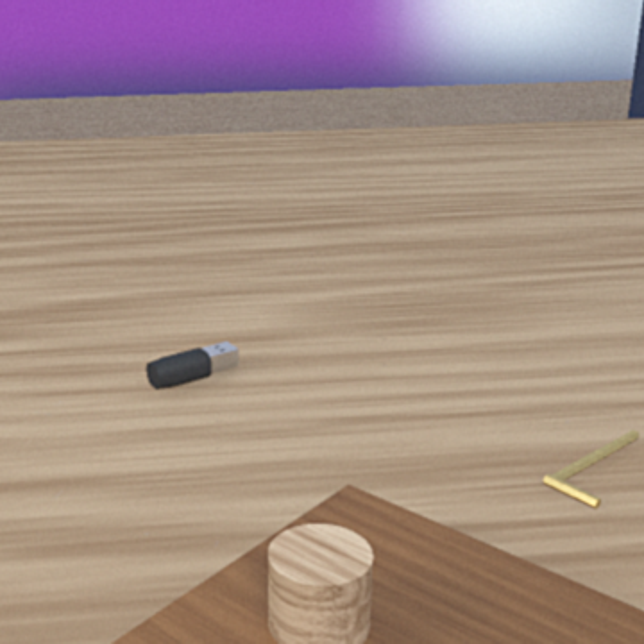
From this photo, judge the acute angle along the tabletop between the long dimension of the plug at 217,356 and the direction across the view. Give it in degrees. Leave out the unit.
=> 36
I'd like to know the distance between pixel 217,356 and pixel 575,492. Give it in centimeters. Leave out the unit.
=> 13.0
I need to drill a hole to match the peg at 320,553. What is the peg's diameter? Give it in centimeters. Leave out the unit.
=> 2.1
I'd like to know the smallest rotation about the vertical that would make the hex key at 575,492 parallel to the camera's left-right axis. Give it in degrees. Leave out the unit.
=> 43
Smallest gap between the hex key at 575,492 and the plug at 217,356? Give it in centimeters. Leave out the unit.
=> 11.8
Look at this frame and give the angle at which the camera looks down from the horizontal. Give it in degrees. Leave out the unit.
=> 22
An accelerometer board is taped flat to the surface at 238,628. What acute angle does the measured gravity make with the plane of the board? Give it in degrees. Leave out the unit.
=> 90
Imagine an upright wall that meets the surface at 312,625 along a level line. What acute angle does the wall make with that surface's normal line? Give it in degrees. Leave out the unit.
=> 90
